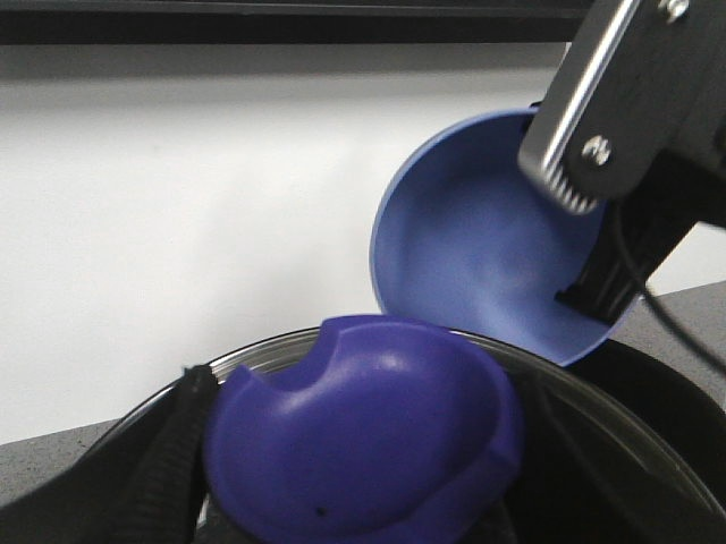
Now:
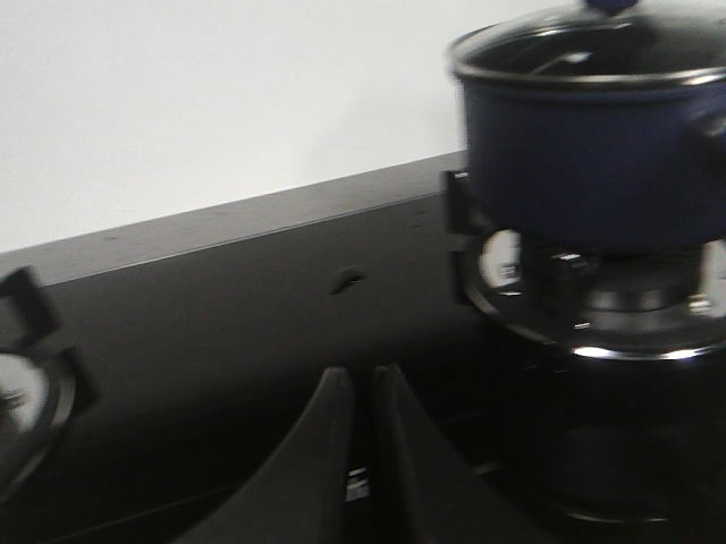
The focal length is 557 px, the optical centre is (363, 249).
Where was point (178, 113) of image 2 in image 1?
[56, 327]
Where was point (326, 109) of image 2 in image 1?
[236, 321]
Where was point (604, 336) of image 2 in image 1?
out of view
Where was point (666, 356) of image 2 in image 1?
out of view
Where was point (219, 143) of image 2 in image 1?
[104, 358]
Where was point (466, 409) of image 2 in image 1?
out of view
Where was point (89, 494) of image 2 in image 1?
out of view
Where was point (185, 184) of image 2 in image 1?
[54, 403]
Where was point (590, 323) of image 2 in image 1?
out of view
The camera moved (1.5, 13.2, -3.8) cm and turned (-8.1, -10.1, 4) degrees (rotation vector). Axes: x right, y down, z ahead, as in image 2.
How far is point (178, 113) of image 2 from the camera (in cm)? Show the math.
Match in image 1: (56, 327)
Lens distortion: small
Without the rotation = (56, 327) rotated by (8.1, 10.1, -4) degrees = (179, 261)
Disparity in y = 261 - 113 = 148 px
Pixels from centre = 261 - 249 = 12 px
Depth = (focal length * move down - pixels from centre * move ahead) / disparity = (557 * 13.2 - 12 * (-3.8)) / 148 = (7352.4 - (-45.6)) / 148 = 7398 / 148 = 50.0 cm
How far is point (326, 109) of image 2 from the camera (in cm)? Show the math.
Match in image 1: (236, 321)
Lens distortion: small
Without the rotation = (236, 321) rotated by (8.1, 10.1, -4) degrees = (339, 246)
Disparity in y = 246 - 109 = 137 px
Pixels from centre = 246 - 249 = -3 px
Depth = (focal length * move down - pixels from centre * move ahead) / disparity = (557 * 13.2 - (-3) * (-3.8)) / 137 = (7352.4 - 11.4) / 137 = 7341 / 137 = 53.6 cm
